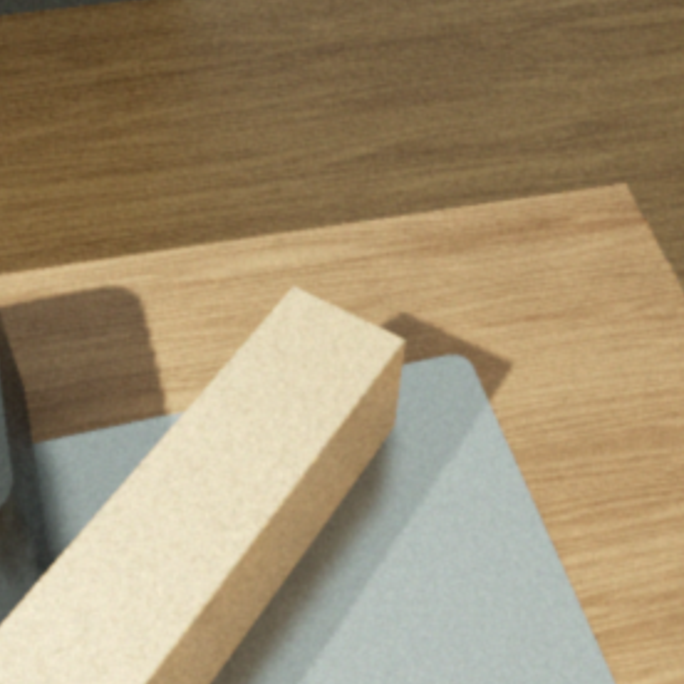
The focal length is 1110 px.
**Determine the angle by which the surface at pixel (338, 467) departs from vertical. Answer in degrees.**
0°

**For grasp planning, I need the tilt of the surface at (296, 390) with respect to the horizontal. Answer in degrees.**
0°

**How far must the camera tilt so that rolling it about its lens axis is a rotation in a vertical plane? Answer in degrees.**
51°

